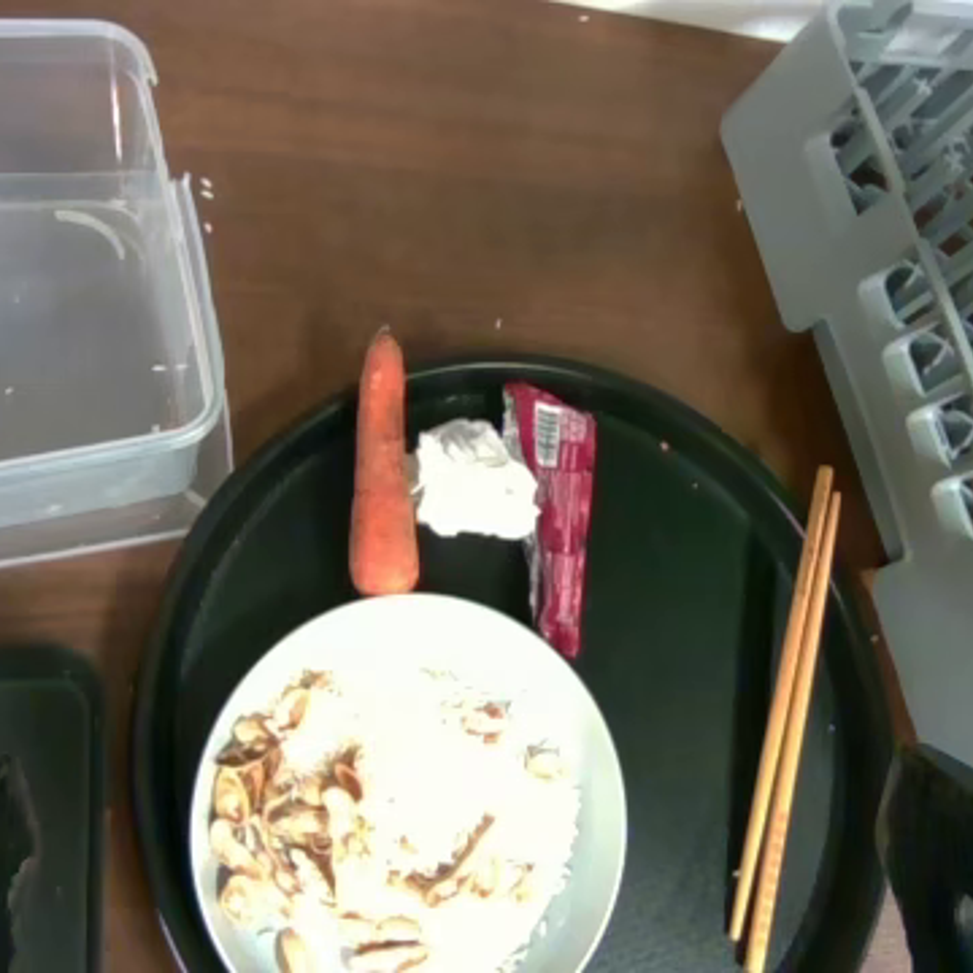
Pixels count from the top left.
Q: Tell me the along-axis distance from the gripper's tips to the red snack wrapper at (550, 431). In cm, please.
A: Looks like 34.9 centimetres.
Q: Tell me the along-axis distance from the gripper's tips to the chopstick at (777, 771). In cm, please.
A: Looks like 25.1 centimetres.
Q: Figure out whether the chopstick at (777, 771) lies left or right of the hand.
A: Confirmed: right.
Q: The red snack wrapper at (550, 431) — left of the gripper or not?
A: no
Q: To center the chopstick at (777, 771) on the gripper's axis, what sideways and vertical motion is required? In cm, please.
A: The in-plane displacement from the gripper axis to the chopstick at (777, 771) amounts to 15.2 centimetres to the right and 23.8 centimetres down.
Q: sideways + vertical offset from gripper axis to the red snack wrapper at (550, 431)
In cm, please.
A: You'd move 4.4 centimetres to the right and 10.0 centimetres down.
